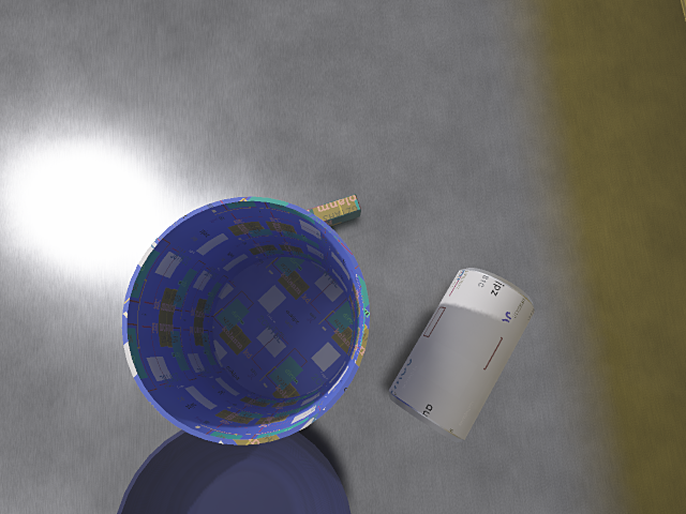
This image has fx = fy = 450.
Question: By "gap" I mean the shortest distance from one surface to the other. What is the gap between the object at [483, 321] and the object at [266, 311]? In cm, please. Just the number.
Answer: 4

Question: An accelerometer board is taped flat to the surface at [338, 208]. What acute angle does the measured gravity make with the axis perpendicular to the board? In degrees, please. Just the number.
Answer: 0

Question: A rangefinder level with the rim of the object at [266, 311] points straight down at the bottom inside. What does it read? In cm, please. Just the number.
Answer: 16

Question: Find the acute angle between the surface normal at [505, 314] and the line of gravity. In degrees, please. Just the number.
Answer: 12

